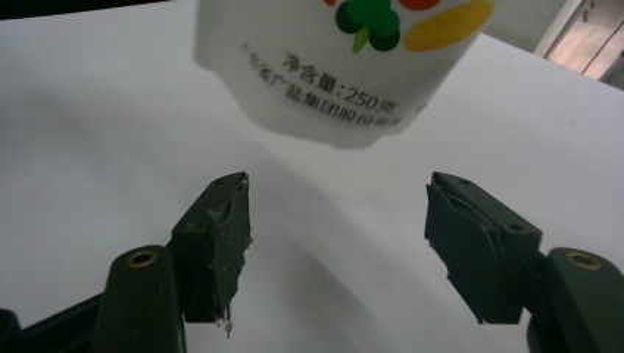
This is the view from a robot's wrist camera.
1. what is distance of the point at 62,38 to the camera
24.1 centimeters
2. Okay, the point at 403,227 versus the point at 598,165: which one's closer to the camera?
the point at 403,227
3. Camera distance of the point at 114,194?
15.2 centimeters
4. Estimate the true distance between the point at 114,194 and the point at 504,191.
21.6 centimeters
5. How much is the distance from the point at 403,227 to the point at 158,196?
12.3 centimeters
6. Distance from the point at 598,165 to the point at 468,97?
10.3 centimeters
